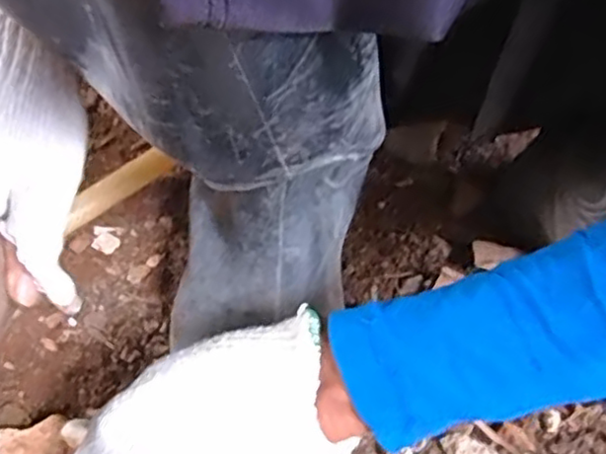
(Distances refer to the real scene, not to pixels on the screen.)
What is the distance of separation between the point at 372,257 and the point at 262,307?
5.24 inches

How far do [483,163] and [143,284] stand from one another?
269mm

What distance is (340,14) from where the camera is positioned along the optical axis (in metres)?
0.230

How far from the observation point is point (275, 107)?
0.862 feet

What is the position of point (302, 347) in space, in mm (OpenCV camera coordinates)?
(-1, 56, 302)

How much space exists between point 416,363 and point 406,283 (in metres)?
0.186

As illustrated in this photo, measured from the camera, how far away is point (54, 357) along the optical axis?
1.279ft

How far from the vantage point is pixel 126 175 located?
1.487 feet

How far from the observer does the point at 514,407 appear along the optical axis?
11.05 inches

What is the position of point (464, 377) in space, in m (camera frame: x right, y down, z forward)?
(0.063, 0.062, 0.279)

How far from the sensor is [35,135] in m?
0.300

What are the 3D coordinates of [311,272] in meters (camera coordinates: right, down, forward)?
(0.002, 0.027, 0.374)

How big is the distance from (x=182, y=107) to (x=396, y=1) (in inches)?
3.32

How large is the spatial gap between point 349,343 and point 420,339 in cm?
3.0

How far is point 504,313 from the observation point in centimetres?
27.7

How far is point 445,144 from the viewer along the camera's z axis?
522 mm

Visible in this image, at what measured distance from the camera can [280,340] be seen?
307mm

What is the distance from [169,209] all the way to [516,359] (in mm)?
274
